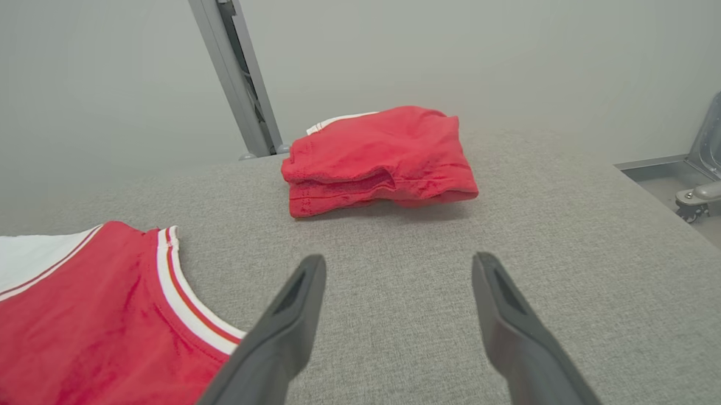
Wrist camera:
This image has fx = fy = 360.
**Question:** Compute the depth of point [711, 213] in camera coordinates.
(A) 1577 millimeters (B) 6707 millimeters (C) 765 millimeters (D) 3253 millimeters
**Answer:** (C)

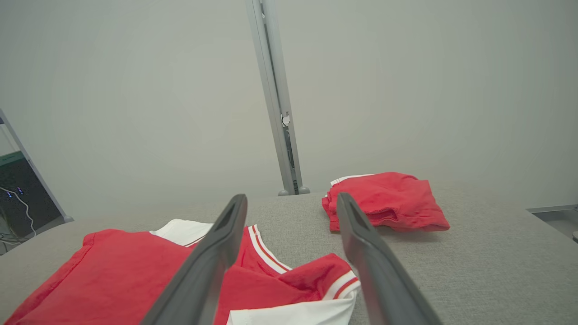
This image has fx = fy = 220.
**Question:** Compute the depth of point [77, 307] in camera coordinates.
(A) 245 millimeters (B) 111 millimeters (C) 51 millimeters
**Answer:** (A)

